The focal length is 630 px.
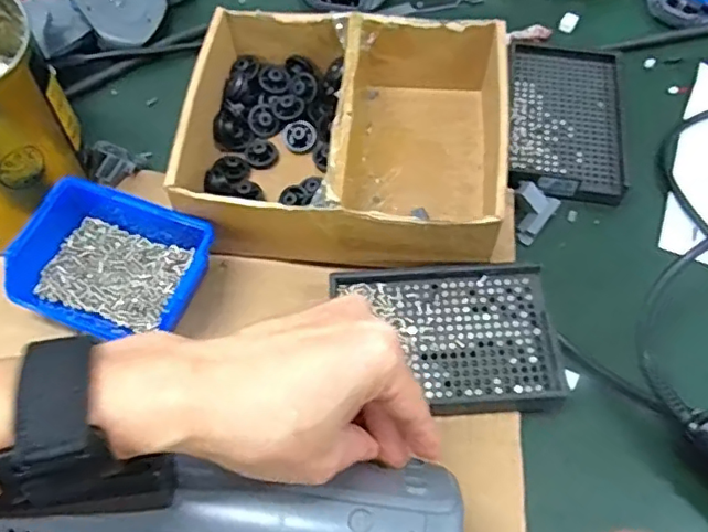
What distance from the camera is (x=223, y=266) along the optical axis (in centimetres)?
42.7

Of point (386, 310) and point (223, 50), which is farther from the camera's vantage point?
point (223, 50)

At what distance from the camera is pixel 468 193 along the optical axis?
44.4 cm

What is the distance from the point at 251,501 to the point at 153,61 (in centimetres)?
38.2

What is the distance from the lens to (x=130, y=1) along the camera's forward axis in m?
0.510

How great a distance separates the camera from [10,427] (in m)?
0.200

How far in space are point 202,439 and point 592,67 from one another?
1.418 ft

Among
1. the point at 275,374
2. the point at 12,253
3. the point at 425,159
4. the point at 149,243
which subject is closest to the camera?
the point at 275,374

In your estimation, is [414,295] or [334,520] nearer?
[334,520]

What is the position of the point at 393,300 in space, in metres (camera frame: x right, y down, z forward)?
(0.025, 0.022, 0.400)

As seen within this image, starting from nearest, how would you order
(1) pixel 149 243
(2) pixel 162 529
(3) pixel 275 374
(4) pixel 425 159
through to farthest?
(3) pixel 275 374 → (2) pixel 162 529 → (1) pixel 149 243 → (4) pixel 425 159

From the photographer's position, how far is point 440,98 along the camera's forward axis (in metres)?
0.492

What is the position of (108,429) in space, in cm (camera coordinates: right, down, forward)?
(-8.1, 5.4, 21.0)

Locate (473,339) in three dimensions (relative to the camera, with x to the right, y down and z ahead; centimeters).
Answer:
(7.3, 4.5, 38.8)

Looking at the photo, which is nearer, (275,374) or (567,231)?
(275,374)

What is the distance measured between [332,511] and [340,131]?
219mm

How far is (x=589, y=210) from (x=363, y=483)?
0.272m

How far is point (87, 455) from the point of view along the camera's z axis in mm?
212

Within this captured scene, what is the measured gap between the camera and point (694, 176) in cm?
46.8

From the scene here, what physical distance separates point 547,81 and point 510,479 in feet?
1.006

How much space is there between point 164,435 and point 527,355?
0.778 feet

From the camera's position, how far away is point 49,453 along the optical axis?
0.192 metres

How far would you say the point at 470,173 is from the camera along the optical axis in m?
0.453
